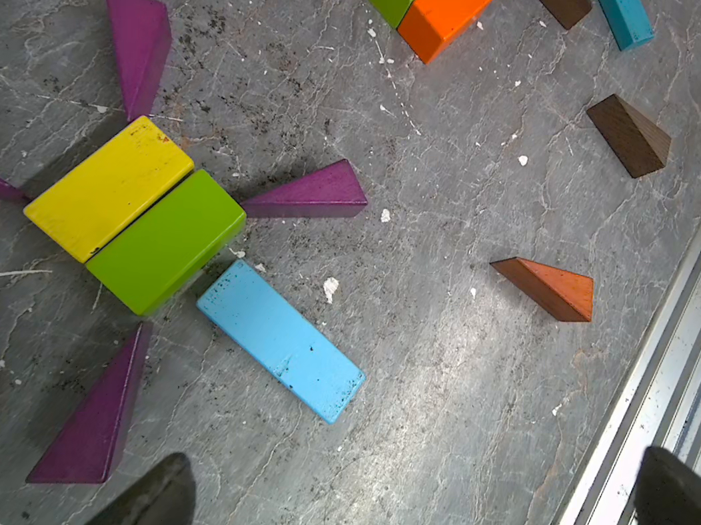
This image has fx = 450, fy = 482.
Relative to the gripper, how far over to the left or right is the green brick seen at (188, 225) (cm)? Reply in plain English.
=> In the left-right direction, the green brick seen at (188, 225) is displaced from the claw by 10.0 cm left.
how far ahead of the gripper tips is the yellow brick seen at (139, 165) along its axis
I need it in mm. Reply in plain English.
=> The yellow brick seen at (139, 165) lies ahead of the gripper tips, along the gripper axis, by 124 mm.
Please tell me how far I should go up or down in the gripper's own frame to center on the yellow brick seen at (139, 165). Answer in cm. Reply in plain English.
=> For the arm to point straight at the yellow brick seen at (139, 165), its up/down shift in the gripper's frame is 2.4 cm up.
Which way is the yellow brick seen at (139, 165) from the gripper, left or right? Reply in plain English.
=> Relative to the end effector, the yellow brick seen at (139, 165) falls on the left.
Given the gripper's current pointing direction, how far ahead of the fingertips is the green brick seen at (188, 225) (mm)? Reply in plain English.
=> The remaining forward travel before the fingers are even with the green brick seen at (188, 225) is 115 mm.
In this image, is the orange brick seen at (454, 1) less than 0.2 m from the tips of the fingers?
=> no
